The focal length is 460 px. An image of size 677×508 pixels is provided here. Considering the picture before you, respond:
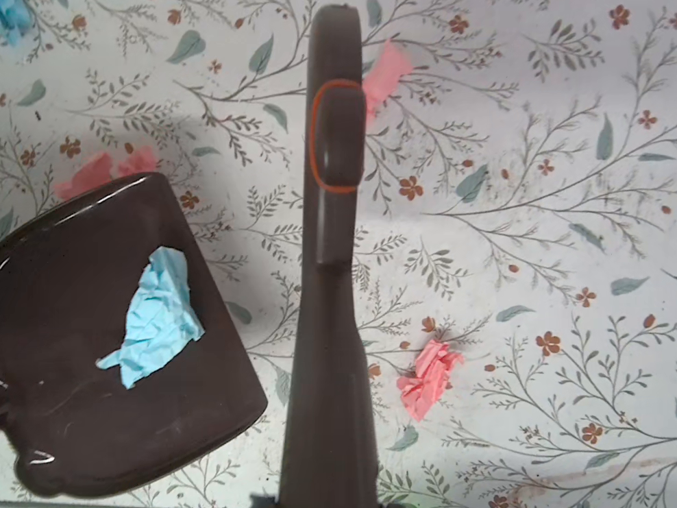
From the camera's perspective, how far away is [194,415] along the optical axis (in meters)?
0.28

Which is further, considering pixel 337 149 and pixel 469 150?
pixel 469 150

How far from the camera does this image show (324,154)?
0.362ft

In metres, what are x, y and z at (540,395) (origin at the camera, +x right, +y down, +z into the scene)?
(0.164, 0.108, 0.374)

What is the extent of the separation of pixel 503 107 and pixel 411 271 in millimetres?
143

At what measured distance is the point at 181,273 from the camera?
0.28 metres

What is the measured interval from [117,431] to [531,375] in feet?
1.01

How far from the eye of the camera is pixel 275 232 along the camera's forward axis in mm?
374

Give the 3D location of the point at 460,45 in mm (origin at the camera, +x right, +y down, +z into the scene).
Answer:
(97, -155, 375)

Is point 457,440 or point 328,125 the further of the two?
point 457,440

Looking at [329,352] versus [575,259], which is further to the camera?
[575,259]

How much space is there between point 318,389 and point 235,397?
0.20 metres

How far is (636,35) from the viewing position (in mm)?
375

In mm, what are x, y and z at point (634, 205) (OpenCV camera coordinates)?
(237, -36, 374)

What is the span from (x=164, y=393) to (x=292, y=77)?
24.4cm

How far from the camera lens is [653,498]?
1.224 ft

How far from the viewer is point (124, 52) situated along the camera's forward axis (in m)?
0.37

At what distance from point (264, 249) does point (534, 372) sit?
238mm

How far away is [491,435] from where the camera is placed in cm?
37.4

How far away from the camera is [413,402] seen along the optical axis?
0.36 m

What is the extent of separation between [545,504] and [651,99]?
1.040ft
